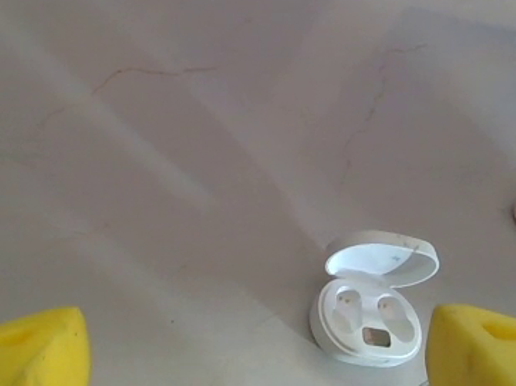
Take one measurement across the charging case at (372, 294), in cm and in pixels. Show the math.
Actual size ≈ 6.4 cm
Opposite edges: (358, 364), (386, 232)
Size in the image = sqrt((386 - 358)^2 + (364 - 232)^2) = 135 px
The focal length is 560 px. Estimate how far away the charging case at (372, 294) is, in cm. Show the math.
Distance = focal length * actual size / size in the image = 560 * 6.4 / 135 = 26.5 cm
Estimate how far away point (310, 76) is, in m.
0.41
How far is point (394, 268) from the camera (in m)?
0.29
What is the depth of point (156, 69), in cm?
35.2
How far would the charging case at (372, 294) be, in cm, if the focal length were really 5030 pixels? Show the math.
Distance = focal length * actual size / size in the image = 5030 * 6.4 / 135 = 238.5 cm
